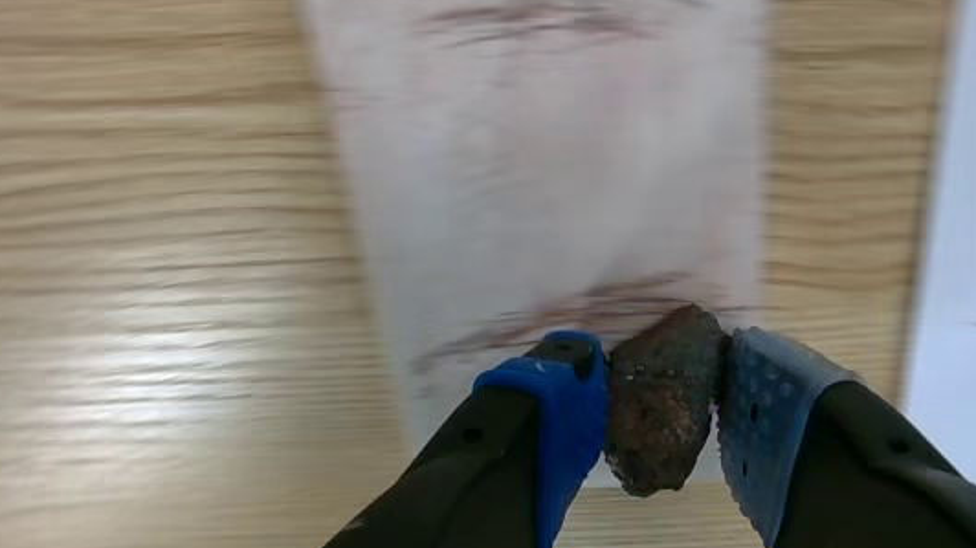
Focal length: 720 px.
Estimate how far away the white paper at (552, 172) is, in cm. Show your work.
Physical size ≈ 6.1 cm
Edge pixels: (347, 172), (764, 172)
Apparent size = 764 - 347 = 417 px
Distance = focal length * physical size / apparent size = 720 * 6.1 / 417 = 10.5 cm
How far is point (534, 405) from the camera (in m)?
0.113
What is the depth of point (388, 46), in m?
0.098
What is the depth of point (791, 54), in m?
0.107
